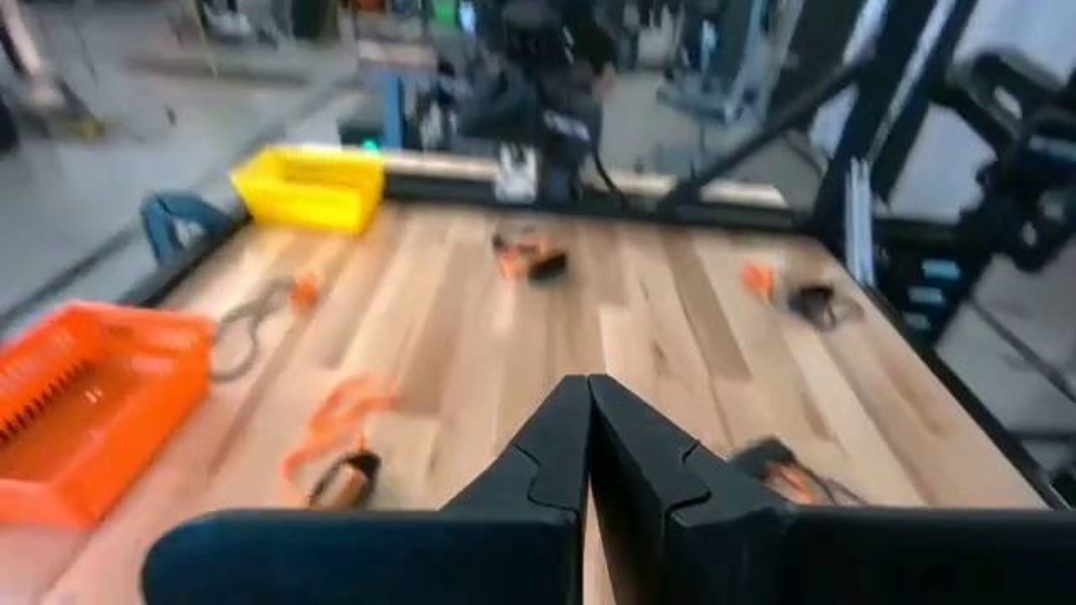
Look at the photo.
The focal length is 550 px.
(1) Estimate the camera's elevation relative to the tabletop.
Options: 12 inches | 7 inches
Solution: 12 inches
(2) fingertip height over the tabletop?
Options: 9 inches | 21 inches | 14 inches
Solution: 9 inches
